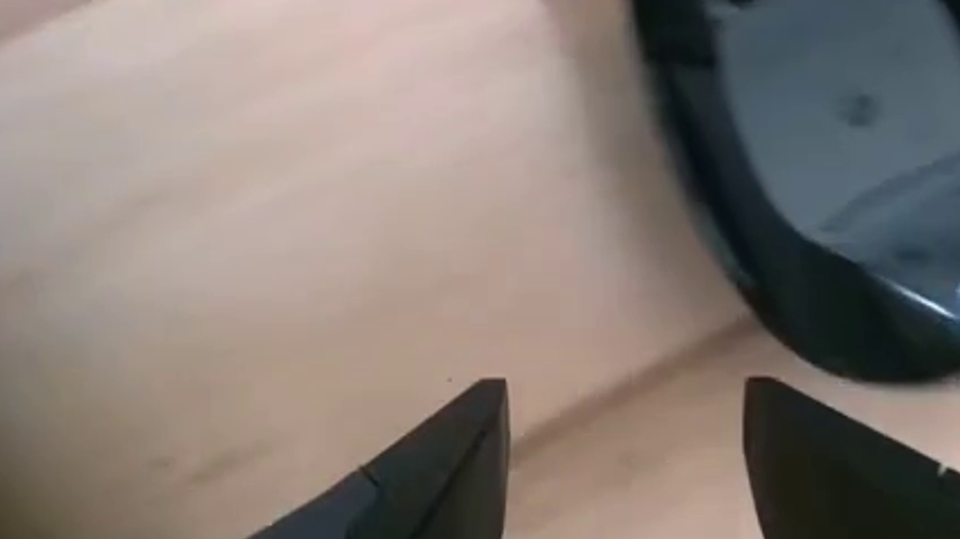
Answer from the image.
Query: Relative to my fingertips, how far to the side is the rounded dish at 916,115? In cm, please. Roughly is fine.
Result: It comes to 5 centimetres right.
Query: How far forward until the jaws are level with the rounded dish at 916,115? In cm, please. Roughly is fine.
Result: 3 centimetres more.
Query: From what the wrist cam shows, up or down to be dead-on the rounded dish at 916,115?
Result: Should be up.
